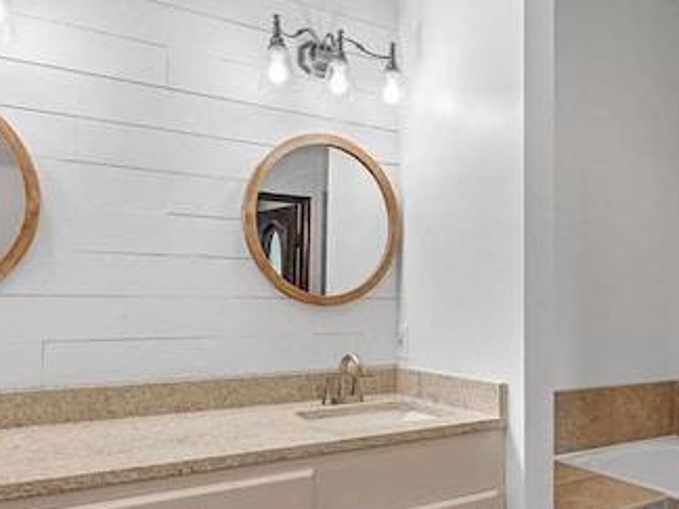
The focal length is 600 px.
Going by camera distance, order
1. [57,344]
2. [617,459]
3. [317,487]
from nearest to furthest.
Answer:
[317,487], [57,344], [617,459]

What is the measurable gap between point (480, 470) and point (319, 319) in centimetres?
78

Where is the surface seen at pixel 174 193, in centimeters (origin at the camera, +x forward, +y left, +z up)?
(194, 51, 18)

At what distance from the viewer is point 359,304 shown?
7.26 feet

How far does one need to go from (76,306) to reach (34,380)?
0.75 feet

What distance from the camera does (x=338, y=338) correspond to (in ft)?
7.12

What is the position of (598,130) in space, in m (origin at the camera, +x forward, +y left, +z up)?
(2.93, -1.26, 0.59)

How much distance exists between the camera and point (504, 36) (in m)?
1.83

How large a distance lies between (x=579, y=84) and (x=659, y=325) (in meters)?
1.30

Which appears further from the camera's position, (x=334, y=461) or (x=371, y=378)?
(x=371, y=378)

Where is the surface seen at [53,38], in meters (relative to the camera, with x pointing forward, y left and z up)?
(1.82, 0.80, 0.59)

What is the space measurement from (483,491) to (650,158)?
221cm

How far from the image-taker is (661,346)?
10.0ft

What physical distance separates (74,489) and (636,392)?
268cm

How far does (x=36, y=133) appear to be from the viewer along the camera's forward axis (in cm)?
177

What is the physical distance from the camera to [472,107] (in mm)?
1941

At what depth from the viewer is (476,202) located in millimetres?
1903

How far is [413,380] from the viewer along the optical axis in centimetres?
212

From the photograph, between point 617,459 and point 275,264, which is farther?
point 617,459

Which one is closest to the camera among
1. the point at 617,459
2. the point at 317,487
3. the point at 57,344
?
the point at 317,487

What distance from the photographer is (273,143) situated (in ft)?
6.95

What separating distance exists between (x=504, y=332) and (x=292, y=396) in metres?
0.76

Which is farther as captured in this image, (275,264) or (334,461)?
(275,264)
